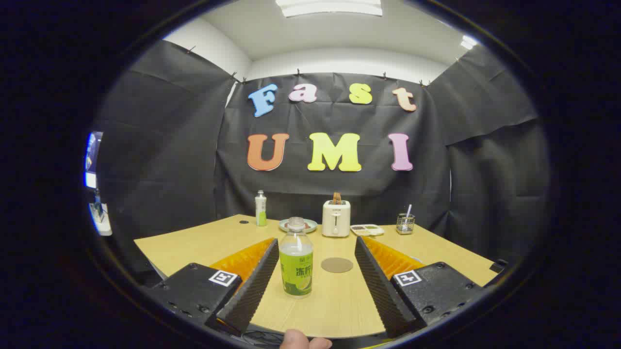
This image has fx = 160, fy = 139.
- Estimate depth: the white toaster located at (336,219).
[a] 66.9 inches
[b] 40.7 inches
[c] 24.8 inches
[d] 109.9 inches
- [c]
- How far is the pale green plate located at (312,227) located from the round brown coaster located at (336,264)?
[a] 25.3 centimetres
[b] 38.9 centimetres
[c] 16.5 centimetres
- [b]
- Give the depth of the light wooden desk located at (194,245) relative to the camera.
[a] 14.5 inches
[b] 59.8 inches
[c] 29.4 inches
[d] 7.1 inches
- [a]
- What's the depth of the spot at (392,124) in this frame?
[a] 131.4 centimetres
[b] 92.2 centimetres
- [b]
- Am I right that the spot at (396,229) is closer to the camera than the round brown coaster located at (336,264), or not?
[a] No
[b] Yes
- [a]
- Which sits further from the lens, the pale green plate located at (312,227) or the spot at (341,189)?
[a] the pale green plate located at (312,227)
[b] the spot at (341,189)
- [b]
